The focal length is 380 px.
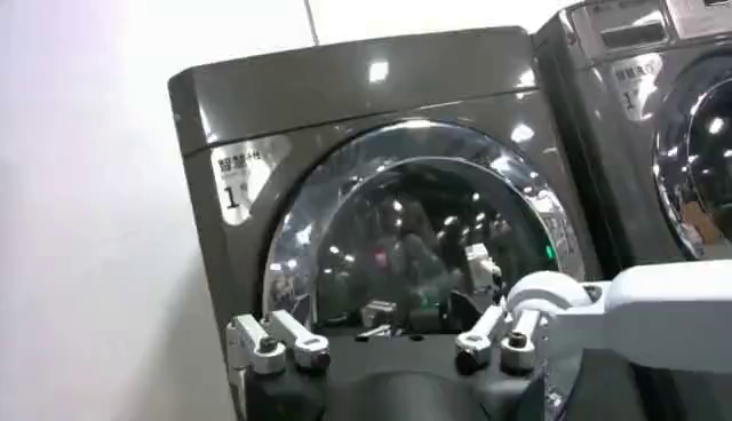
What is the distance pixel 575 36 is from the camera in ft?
2.401

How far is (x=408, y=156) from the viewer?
608 millimetres

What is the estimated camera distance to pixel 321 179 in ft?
1.936

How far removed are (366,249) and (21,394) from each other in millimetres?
1210

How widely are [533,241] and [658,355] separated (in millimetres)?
291

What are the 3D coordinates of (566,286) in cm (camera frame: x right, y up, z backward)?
(22.1, -8.2, -40.8)

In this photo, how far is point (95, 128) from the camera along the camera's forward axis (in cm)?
127.6

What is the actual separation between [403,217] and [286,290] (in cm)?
21.9

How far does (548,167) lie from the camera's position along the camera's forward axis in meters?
0.664

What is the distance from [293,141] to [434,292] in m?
0.323

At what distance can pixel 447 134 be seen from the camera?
0.608 metres

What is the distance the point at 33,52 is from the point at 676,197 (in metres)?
1.883

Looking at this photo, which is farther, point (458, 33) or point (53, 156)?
point (53, 156)

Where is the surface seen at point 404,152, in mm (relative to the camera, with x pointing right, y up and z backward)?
(65, 93, -605)

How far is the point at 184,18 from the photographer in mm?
1411

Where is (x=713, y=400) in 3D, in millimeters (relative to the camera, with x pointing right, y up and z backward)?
(607, -330, -656)

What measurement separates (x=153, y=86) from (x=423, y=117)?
45.38 inches

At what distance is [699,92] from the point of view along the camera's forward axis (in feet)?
2.456

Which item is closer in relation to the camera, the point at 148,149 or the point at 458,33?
the point at 458,33

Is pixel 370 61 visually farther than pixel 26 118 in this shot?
No

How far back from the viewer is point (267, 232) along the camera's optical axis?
0.569 meters
